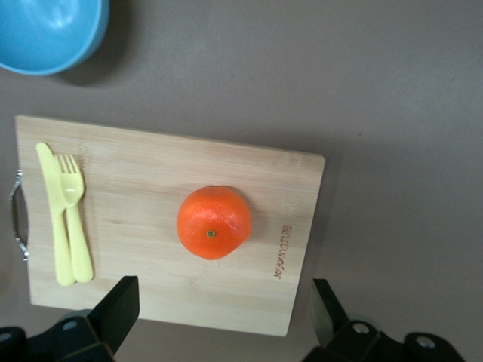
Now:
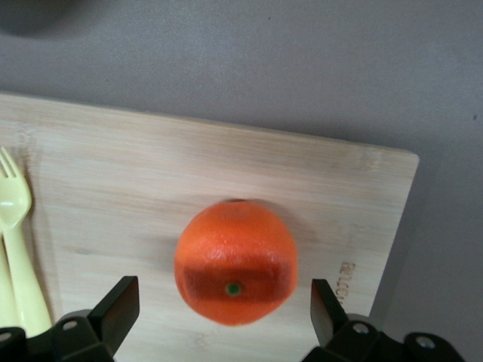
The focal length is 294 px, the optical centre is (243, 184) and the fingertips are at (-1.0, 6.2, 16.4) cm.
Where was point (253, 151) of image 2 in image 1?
[224, 155]
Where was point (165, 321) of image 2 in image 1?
[169, 269]
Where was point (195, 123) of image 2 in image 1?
[188, 139]
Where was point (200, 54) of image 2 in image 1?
[191, 97]
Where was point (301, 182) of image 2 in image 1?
[254, 175]
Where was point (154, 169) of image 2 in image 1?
[163, 167]
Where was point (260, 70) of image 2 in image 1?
[228, 106]
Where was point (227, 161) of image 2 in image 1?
[208, 162]
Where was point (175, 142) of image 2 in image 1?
[176, 151]
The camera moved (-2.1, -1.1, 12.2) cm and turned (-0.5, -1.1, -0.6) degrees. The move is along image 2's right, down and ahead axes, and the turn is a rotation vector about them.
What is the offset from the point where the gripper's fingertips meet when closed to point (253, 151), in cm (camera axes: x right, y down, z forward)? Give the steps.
Same point in image 1: (224, 155)
Lens distortion: small
With the camera's turn undone = (224, 155) rotated by (0.5, 1.1, 0.6) degrees = (230, 152)
Disparity in x = 230 − 253 = -23 px
Pixels from centre = 230 − 243 = -13 px
Depth = (focal length × move right − pixels from centre × move ahead) ÷ disparity = (294 × (-2.1) − (-13) × 12.2) ÷ (-23) = (-617.4 − (-158.6)) ÷ (-23) = -458.8 ÷ (-23) = 19.9 cm
Right of the camera = (x − centre x) × depth ÷ focal length = (253 − 243) × 19.9 ÷ 294 = 0.7 cm
Down from the camera = (y − centre y) × depth ÷ focal length = (151 − 184) × 19.9 ÷ 294 = -2.2 cm
Offset = (right, down, depth) − fingertips = (0.7, -2.2, 19.9) − (-1.0, 6.2, 16.4) = (1.7, -8.4, 3.5) cm
Would closing now pinch that exact spot? no
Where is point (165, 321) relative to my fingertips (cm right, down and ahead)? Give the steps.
Same point in image 1: (169, 269)
Lens distortion: small
With the camera's turn undone = (169, 269) rotated by (0.5, 1.1, 0.6) degrees = (174, 265)
Disparity in y = 265 − 321 = -56 px
Pixels from centre = 265 − 184 = 81 px
Depth = (focal length × move down − pixels from centre × move ahead) ÷ disparity = (294 × (-1.1) − 81 × 12.2) ÷ (-56) = (-323.4 − 988.2) ÷ (-56) = -1311.6 ÷ (-56) = 23.4 cm
Right of the camera ≈ -6.3 cm
Down from the camera ≈ 11.1 cm
Offset = (right, down, depth) − fingertips = (-6.3, 11.1, 23.4) − (-1.0, 6.2, 16.4) = (-5.3, 4.9, 7.0) cm
Would closing now pinch that exact spot? no
